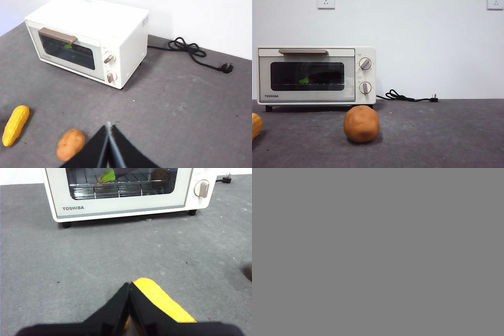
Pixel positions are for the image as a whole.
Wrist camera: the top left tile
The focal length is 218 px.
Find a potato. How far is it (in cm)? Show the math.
Location: (70, 143)
Edges: (57, 157), (82, 132)
Size in pixels = √((82 − 57)² + (157 − 132)²) = 35 px
True size ≈ 9.0 cm
Distance from the camera = focal length × true size / size in pixels = 218 × 9.0 / 35 = 56.1 cm
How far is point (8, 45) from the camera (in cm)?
96.6
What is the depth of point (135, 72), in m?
0.80
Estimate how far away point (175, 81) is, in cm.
75.8
